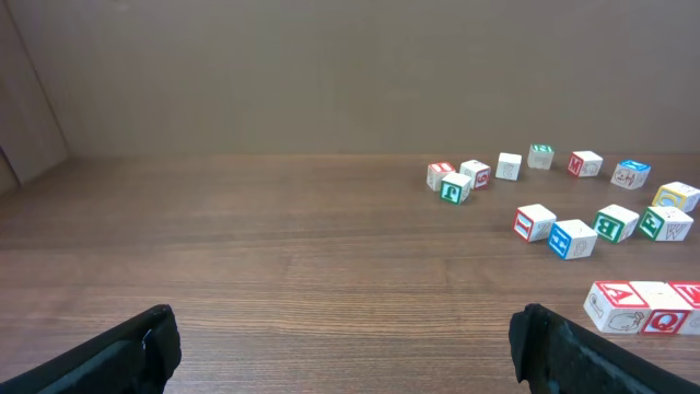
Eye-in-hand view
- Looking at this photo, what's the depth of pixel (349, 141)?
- That's 61.6 centimetres.
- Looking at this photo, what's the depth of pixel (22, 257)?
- That's 39.3 centimetres.
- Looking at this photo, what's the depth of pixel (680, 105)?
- That's 56.3 centimetres.
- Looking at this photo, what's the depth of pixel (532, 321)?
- That's 9.0 centimetres.
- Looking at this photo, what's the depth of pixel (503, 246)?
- That's 38.6 centimetres.
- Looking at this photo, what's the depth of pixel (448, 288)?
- That's 33.5 centimetres.
